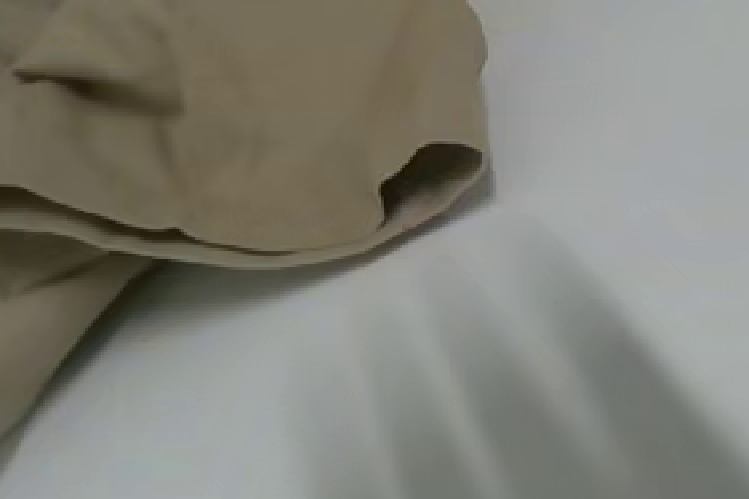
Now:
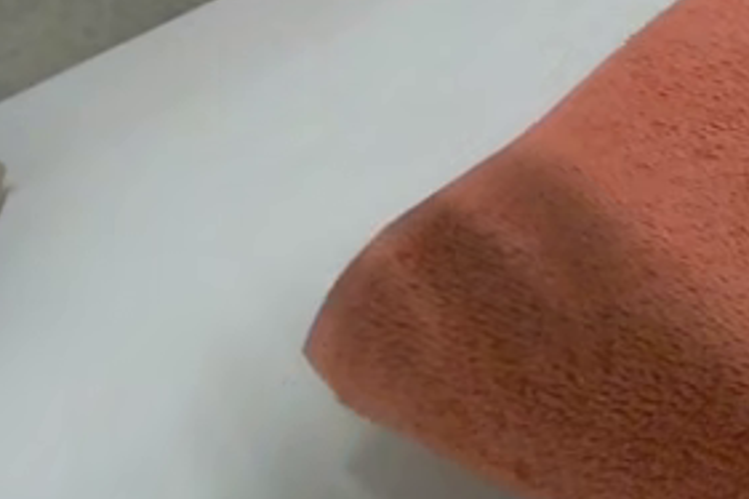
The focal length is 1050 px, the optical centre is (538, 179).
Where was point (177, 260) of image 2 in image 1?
[720, 61]
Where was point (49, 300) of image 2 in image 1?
[589, 106]
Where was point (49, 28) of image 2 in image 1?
out of view
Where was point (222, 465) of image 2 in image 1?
out of view
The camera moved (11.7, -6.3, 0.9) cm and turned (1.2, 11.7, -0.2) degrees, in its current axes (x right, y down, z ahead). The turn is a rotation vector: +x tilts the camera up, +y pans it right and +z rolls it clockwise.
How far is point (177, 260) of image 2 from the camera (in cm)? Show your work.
Match in image 1: (720, 61)
Lens distortion: small
Corrected for the turn = (720, 61) rotated by (-1.2, -11.7, 0.2) degrees = (504, 85)
Shift in x = 504 - 177 = 327 px
Pixels from centre = 504 - 538 = -34 px
Depth = (focal length · move right - pixels from centre · move ahead) / shift = (1050 · 11.7 - (-34) · 0.9) / 327 = (12285 - (-30.6)) / 327 = 12315.6 / 327 = 37.7 cm
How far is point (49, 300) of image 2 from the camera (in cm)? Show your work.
Match in image 1: (589, 106)
Lens distortion: small
Corrected for the turn = (589, 106) rotated by (-1.2, -11.7, 0.2) degrees = (373, 127)
Shift in x = 373 - 49 = 324 px
Pixels from centre = 373 - 538 = -165 px
Depth = (focal length · move right - pixels from centre · move ahead) / shift = (1050 · 11.7 - (-165) · 0.9) / 324 = (12285 - (-148.5)) / 324 = 12433.5 / 324 = 38.4 cm
